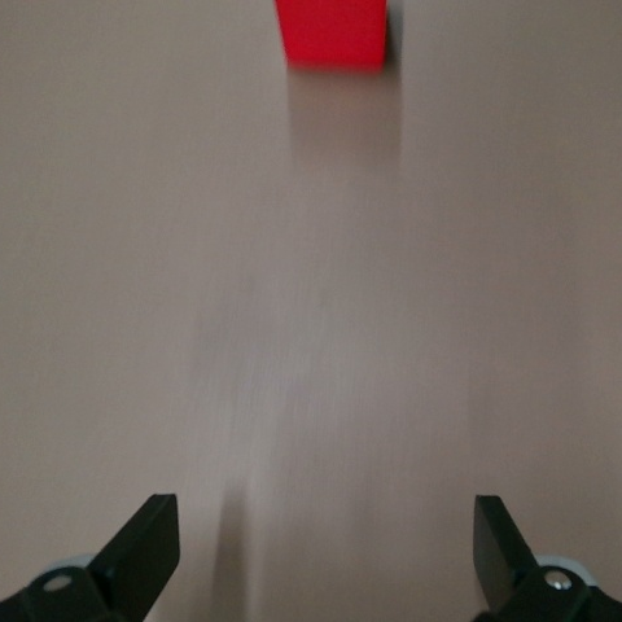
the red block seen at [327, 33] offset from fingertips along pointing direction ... 3.4 inches
